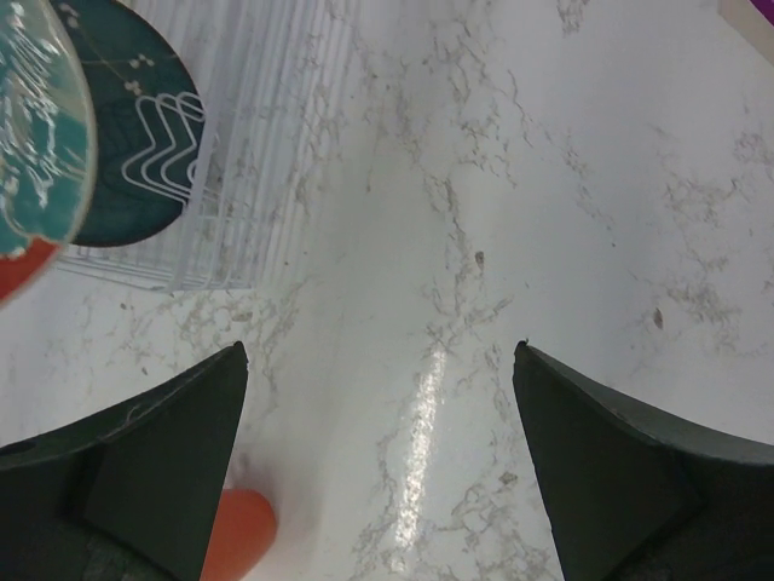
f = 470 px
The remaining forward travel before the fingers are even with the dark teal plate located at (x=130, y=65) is 363 millimeters.
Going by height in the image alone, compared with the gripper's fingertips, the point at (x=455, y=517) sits lower.
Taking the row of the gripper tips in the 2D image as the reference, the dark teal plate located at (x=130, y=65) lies above it.
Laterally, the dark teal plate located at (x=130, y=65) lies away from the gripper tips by 233 millimeters to the left.
